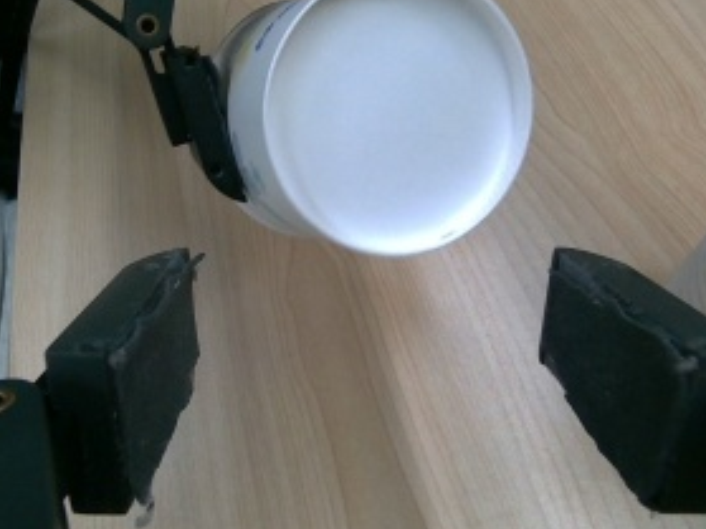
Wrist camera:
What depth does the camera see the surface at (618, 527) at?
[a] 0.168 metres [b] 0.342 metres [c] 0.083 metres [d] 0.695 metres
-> [a] 0.168 metres
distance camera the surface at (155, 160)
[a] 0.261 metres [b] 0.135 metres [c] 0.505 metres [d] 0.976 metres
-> [a] 0.261 metres
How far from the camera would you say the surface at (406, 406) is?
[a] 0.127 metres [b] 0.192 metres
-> [b] 0.192 metres
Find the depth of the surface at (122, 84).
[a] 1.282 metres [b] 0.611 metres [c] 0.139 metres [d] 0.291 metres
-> [d] 0.291 metres
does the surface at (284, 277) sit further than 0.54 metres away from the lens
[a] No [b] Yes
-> [a] No
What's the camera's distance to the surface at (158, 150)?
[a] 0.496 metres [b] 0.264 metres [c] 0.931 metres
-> [b] 0.264 metres
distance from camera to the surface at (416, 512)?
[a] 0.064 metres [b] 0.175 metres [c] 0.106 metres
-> [b] 0.175 metres
